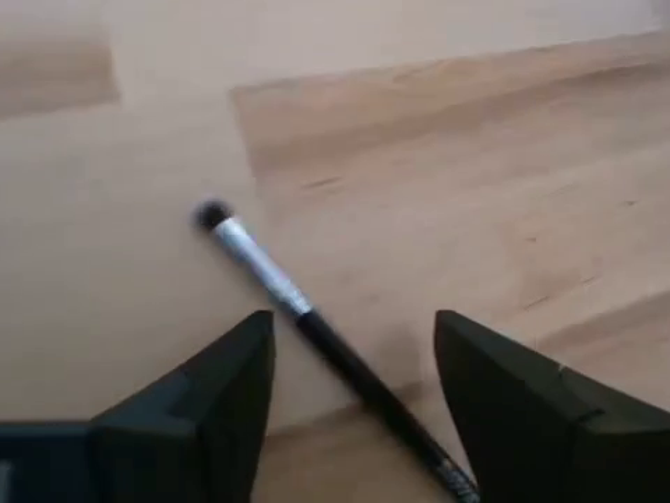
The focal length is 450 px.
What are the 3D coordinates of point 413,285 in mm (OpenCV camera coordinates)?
(22, 9, 126)

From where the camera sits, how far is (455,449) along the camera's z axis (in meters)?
0.117

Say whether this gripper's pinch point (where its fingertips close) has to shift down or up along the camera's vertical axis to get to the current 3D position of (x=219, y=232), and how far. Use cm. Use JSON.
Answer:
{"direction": "up", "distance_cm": 2.5}

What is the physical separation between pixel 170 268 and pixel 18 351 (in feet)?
0.121

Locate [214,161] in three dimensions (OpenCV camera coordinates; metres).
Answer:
(-0.033, -0.024, 0.121)

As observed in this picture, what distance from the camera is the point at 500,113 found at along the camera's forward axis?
0.153 metres

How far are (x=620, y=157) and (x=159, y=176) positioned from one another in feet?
0.506

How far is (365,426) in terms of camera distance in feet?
0.366

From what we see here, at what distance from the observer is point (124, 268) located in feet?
0.349

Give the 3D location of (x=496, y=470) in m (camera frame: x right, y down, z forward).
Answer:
(0.028, 0.038, 0.079)

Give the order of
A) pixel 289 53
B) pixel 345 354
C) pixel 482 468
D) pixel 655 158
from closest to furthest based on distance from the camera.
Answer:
pixel 482 468 → pixel 345 354 → pixel 289 53 → pixel 655 158

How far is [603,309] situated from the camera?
0.465 ft

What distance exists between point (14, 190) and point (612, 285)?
0.561ft

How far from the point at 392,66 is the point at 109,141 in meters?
0.089

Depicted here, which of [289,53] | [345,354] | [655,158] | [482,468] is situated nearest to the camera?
[482,468]

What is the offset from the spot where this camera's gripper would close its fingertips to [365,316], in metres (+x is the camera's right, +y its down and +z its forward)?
(0.002, -0.003, 0.010)

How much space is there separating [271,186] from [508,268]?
0.074 m

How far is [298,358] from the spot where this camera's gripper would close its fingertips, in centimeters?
1.6

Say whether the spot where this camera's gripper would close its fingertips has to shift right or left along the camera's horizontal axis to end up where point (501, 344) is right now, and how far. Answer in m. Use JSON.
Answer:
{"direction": "right", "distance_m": 0.026}

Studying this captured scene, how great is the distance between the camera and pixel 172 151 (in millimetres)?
118

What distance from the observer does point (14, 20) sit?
0.117m

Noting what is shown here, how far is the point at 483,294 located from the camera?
0.432 feet

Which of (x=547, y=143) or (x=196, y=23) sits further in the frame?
(x=547, y=143)

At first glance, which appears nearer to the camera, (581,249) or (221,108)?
(221,108)

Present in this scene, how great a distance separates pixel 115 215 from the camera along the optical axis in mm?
109

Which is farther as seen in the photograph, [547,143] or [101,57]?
[547,143]

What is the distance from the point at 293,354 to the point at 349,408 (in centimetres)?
1.9
